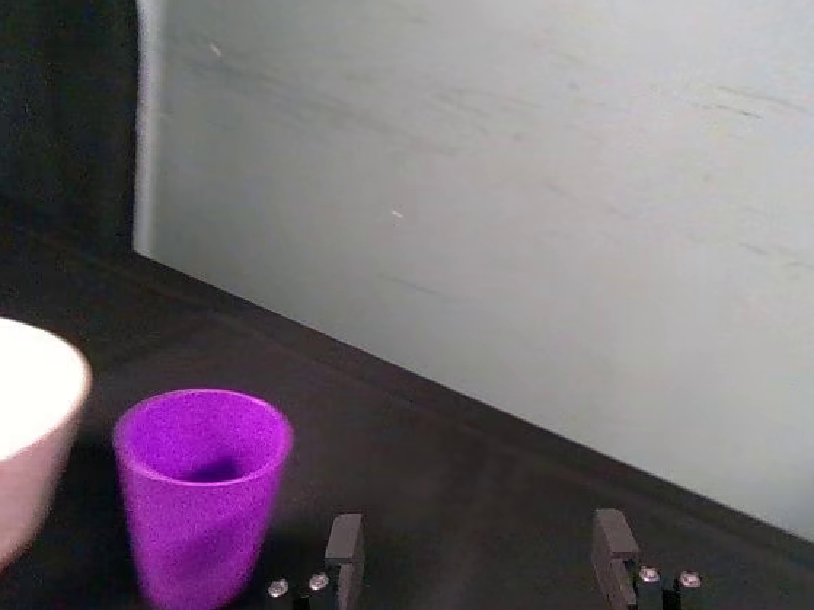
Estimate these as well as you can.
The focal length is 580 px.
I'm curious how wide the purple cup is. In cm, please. I'd put it at 5.9 centimetres.
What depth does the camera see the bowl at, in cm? I'd estimate 27.8 centimetres.
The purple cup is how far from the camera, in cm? Roughly 26.0 centimetres.
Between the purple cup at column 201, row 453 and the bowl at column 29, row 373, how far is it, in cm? They're about 10.0 centimetres apart.
